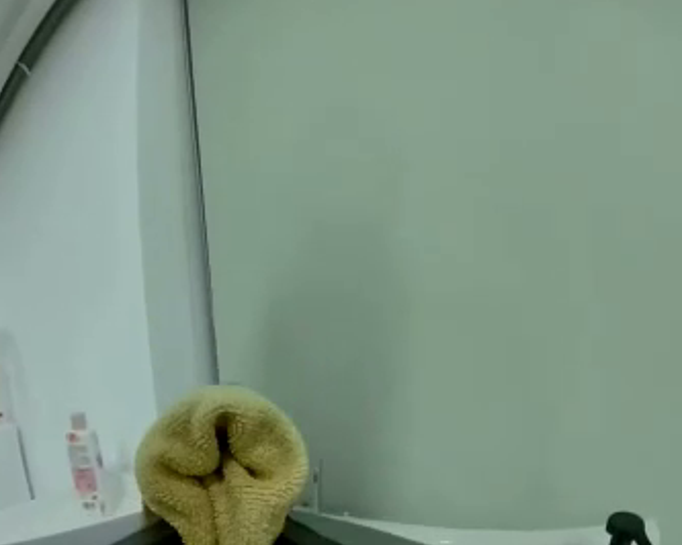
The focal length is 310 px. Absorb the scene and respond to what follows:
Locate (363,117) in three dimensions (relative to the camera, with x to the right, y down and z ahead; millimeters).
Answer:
(53, -290, 609)

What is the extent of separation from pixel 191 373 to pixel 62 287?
498 mm

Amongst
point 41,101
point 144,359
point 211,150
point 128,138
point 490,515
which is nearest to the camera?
point 490,515

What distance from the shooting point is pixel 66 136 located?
747 millimetres

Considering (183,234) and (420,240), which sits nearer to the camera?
(420,240)

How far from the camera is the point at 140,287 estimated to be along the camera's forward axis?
1.706 feet

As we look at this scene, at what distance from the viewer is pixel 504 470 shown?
431 millimetres

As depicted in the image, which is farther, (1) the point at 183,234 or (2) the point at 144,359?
(1) the point at 183,234

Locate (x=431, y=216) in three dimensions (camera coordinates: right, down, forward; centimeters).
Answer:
(14.6, -9.3, 54.2)

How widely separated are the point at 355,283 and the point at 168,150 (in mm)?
549

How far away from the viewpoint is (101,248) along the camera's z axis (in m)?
0.587

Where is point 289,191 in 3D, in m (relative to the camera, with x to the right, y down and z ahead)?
(-0.095, -0.162, 0.632)

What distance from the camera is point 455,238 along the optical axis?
20.68 inches

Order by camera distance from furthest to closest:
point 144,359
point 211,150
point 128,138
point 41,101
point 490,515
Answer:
point 41,101 → point 211,150 → point 128,138 → point 144,359 → point 490,515

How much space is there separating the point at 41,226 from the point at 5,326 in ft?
2.046

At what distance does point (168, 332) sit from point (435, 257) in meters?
0.508

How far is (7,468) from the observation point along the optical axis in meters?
0.615

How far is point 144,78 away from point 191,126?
0.173m

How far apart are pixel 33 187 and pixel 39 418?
897mm

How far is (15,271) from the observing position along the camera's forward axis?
0.818 metres

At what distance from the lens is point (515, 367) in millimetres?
463

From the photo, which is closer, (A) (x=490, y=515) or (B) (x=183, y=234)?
(A) (x=490, y=515)

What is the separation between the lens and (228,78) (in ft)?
2.439
